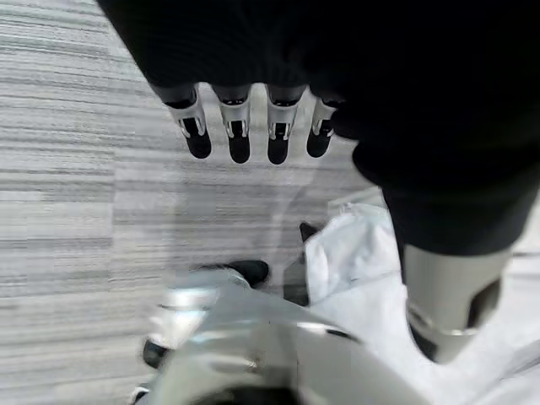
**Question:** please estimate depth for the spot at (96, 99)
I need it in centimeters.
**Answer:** 61.8 cm, roughly.

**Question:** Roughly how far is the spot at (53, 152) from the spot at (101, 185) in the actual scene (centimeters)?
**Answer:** 12.0 cm or so.

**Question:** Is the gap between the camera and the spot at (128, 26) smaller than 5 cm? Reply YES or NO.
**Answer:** NO

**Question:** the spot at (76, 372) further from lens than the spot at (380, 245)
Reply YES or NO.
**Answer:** YES

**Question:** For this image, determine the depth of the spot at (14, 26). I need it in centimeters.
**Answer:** 58.3 cm.

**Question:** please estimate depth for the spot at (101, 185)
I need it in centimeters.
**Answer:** The spot at (101, 185) sits about 60.4 cm away.

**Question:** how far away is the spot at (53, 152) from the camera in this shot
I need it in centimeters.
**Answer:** 58.4 cm, roughly.

